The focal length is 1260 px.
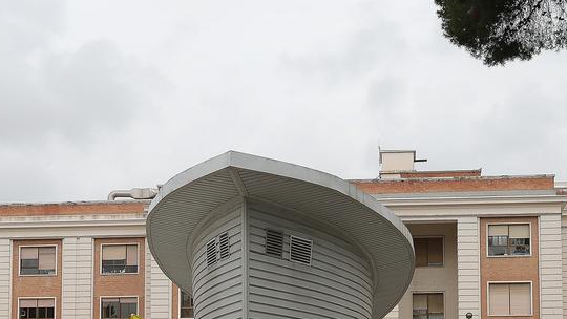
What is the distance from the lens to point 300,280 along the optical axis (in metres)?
29.3

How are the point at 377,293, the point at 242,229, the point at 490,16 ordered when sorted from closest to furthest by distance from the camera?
the point at 490,16 → the point at 242,229 → the point at 377,293

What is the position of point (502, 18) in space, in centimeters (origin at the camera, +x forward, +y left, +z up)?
(2304, -395, 254)

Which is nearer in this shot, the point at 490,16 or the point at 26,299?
the point at 490,16

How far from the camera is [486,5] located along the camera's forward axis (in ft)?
73.1

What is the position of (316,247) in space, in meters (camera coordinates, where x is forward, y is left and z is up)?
(29.98, -0.79, -2.09)

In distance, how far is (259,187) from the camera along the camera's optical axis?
88.6ft

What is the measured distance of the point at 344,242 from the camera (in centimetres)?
3162

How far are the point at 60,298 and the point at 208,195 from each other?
41205mm

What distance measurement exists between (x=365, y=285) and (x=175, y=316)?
1330 inches

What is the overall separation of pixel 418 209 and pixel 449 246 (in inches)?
129

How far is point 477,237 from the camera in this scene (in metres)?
64.3

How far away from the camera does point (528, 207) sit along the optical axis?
6404cm

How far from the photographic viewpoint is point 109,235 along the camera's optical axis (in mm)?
67916

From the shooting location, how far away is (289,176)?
86.8 feet

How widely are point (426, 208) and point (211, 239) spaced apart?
3589cm

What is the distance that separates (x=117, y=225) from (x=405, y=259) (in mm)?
34605

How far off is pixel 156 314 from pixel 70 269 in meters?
5.34

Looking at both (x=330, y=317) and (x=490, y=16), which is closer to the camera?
(x=490, y=16)

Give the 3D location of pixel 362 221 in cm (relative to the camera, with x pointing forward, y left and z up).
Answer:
(3055, -192, -152)

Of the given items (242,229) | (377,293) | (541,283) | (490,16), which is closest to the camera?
(490,16)

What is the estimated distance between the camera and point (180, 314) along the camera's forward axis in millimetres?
66686

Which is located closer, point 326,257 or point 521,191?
point 326,257
